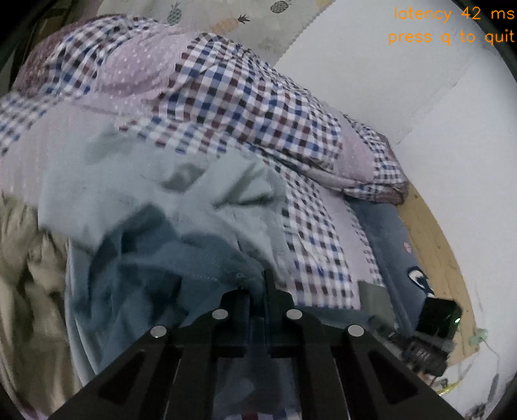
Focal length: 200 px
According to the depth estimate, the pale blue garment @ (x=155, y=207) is 0.23m from the camera.
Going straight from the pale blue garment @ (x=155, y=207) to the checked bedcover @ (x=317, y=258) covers 0.42m.
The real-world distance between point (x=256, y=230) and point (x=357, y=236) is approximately 0.65m.
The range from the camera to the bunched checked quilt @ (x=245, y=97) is 0.49m.
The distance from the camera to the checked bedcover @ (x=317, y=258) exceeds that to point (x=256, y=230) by 0.16m.
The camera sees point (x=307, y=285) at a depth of 0.42m.
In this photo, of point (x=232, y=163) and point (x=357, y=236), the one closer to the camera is point (x=232, y=163).
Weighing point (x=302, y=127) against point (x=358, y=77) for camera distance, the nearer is point (x=302, y=127).
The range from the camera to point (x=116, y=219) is 0.20m.
